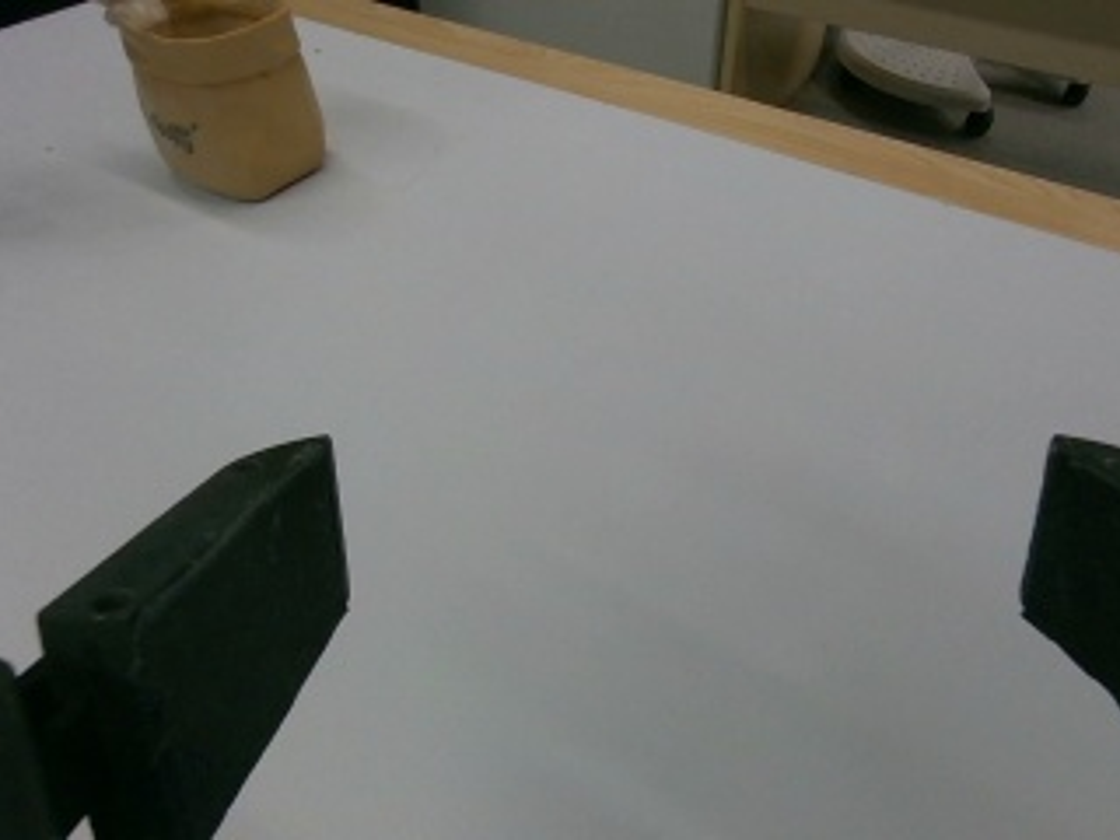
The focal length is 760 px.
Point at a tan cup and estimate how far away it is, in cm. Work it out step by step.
Pixel: (232, 113)
Opposite edges: (150, 125), (309, 81)
Apparent size = sqrt((309 - 150)^2 + (125 - 81)^2) = 165 px
Real size ≈ 7.5 cm
Depth = focal length * real size / apparent size = 760 * 7.5 / 165 = 34.5 cm
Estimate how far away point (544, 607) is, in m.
0.220
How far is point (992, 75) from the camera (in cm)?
189.7
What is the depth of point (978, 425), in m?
0.272
